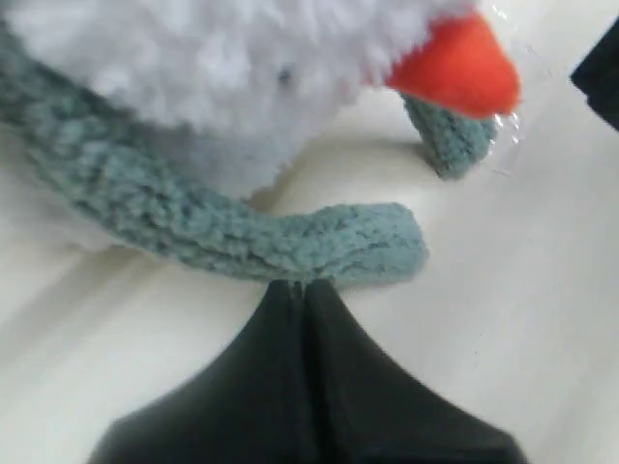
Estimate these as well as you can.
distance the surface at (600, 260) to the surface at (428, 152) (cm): 9
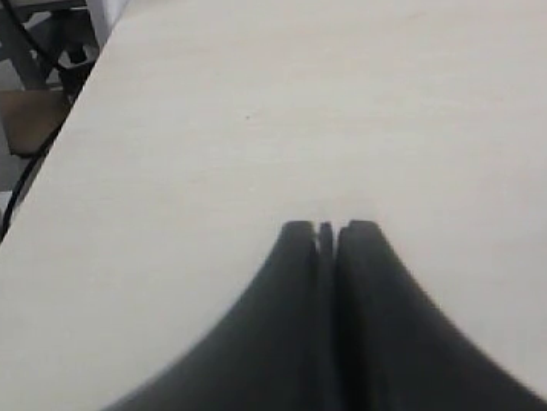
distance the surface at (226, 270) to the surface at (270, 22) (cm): 27
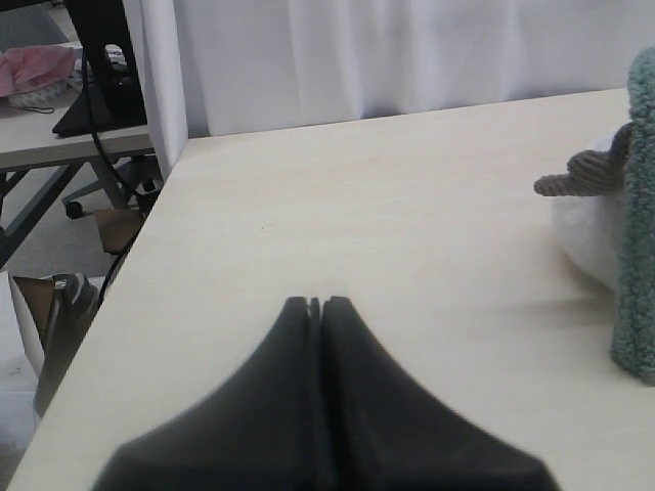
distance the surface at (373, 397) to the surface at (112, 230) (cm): 135
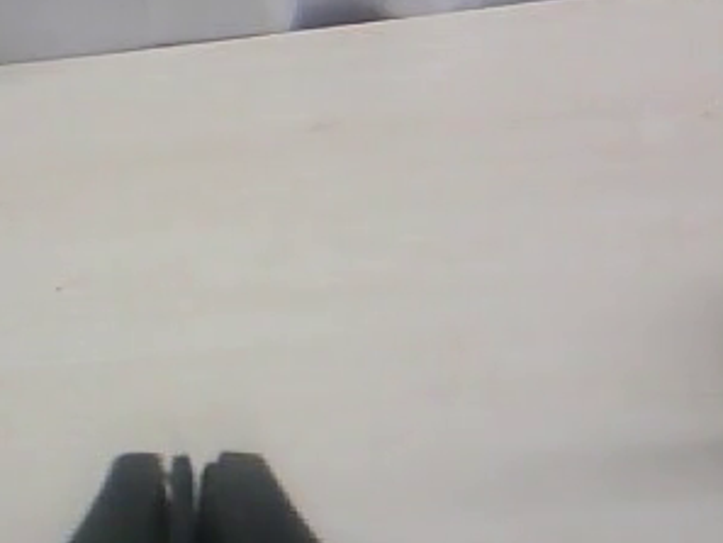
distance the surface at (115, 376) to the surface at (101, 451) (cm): 4
